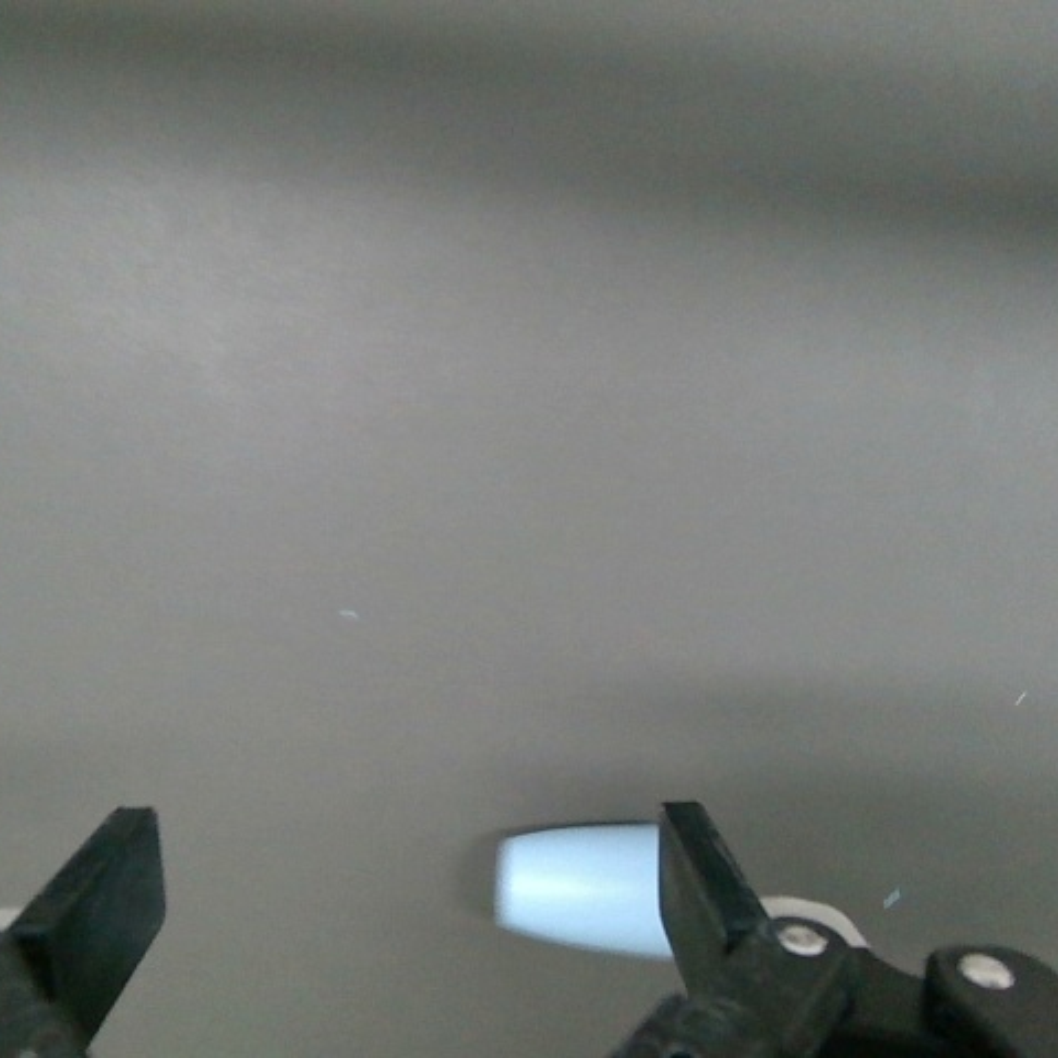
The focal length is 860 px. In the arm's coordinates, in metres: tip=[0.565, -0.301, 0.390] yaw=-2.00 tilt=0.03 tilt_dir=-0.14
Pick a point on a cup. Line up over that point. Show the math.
Cup: at (583, 889)
Going straight down, the gripper lands at: (457, 596)
Gap right in the picture ≈ 0.075 m
Gap up in the picture ≈ -0.177 m
Picture right, in the arm's axes = (cos(yaw), sin(yaw)) = (cos(-2.00), sin(-2.00)) = (-0.416, -0.909)
Picture up, in the arm's axes = (-sin(yaw), cos(yaw)) = (0.909, -0.416)
Move = gap right × picture right + gap up × picture up = 0.075 × (-0.416, -0.909) + (-0.177) × (0.909, -0.416) = (-0.192, 0.005) m
Target = tip + move = (0.565, -0.301) + (-0.192, 0.005) = (0.373, -0.296) m
Distance to move = √((-0.192)² + 0.005²) = 0.192 m
Lined up before moving (within 0.02 m)? 0.192 ≥ 0.02, so no
